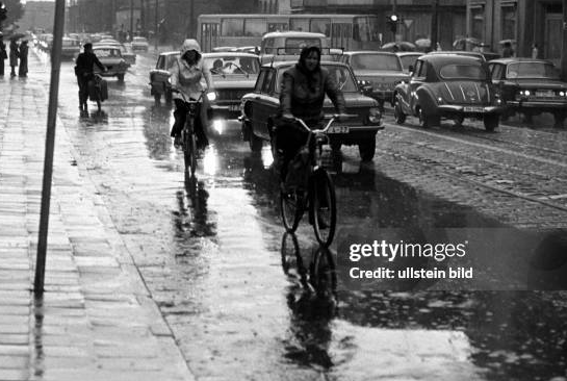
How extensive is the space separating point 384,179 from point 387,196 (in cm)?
212

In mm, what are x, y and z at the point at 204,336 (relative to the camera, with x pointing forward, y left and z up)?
(7887, 445, -822)

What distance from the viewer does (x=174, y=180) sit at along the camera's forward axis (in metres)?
16.9

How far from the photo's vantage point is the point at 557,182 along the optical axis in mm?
17478

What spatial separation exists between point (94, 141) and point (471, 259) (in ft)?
44.5

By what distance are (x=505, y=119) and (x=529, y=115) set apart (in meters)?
0.64

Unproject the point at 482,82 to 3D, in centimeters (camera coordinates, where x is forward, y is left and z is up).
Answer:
(2991, -424, 230)

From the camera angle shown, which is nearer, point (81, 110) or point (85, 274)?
point (85, 274)

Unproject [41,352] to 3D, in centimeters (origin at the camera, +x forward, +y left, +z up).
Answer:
(709, 123, -82)

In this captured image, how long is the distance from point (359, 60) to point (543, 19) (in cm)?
2180

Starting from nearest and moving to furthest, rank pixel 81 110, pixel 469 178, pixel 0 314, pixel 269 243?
1. pixel 0 314
2. pixel 269 243
3. pixel 469 178
4. pixel 81 110

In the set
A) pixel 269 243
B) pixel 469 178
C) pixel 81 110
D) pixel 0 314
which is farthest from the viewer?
pixel 81 110

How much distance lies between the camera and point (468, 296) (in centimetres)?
927

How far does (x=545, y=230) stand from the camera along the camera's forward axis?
12.6m

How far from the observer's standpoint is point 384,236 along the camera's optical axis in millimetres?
12058

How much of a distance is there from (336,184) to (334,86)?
4.78m

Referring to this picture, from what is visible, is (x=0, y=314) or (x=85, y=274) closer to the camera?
(x=0, y=314)

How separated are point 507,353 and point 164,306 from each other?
90.8 inches

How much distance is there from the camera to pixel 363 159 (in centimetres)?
2060

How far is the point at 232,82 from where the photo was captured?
28603mm

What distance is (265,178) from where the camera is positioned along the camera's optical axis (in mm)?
17562

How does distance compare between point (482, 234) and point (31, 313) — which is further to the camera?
point (482, 234)

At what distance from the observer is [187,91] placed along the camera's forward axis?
59.7 ft
